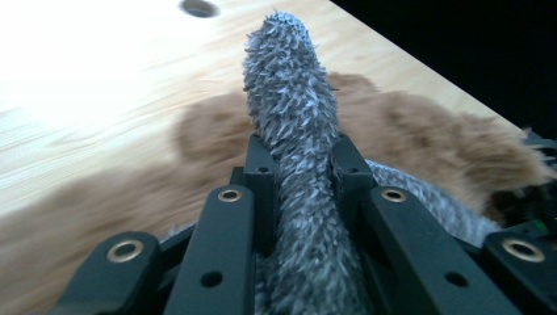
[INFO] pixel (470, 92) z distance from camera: 491 mm.
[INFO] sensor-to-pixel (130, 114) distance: 246 mm.
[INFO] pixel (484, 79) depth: 474 mm.
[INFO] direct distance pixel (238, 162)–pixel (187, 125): 58 mm.
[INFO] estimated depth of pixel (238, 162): 245 mm.
